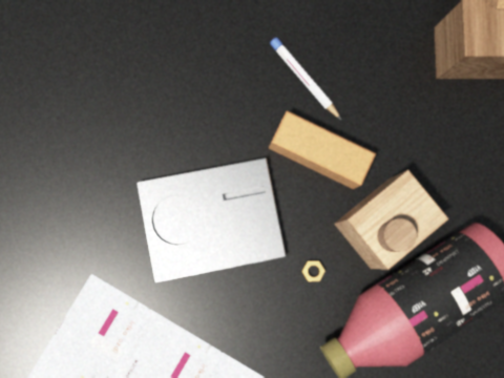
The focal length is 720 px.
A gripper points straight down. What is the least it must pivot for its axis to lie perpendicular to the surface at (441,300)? about 3 degrees
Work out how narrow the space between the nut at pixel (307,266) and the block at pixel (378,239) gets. about 1.2 inches
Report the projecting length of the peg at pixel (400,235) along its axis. about 0.8 inches
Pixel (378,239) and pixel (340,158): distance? about 2.9 inches
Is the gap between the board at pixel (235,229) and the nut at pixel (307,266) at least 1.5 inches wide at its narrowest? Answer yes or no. no
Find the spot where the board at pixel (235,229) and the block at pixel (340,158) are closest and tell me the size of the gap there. about 0.4 inches
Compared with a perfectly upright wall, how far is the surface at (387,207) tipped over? about 90 degrees
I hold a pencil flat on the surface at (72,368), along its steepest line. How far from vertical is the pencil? about 90 degrees
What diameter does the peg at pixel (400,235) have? about 1.0 inches
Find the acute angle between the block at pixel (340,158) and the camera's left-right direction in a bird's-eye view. about 25 degrees
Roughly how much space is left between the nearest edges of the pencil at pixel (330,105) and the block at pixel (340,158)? about 0.8 inches
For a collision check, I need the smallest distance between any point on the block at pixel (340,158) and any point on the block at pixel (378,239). about 0.5 inches
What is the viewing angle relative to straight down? about 7 degrees
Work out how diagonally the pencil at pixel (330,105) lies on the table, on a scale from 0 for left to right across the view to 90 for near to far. about 50 degrees
